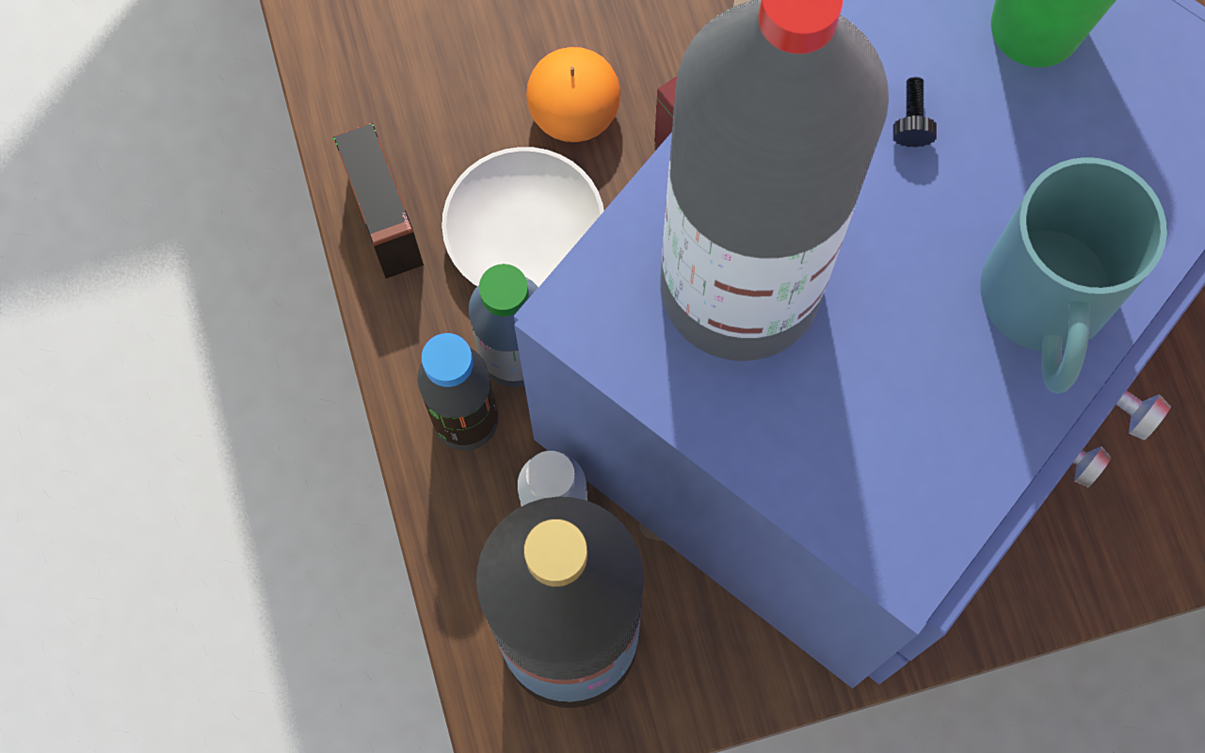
How wide is the mug seen at (1081, 245), so I know how far to open the claw? (in cm) A rough figure will do. -> 7
Give the true size of the mug seen at (1081, 245) along its longest axis. (in cm) A rough figure will do. -> 11
What's the distance between the mug seen at (1081, 245) and the bottle seen at (499, 322)? (in cm) A rough figure will do. -> 35
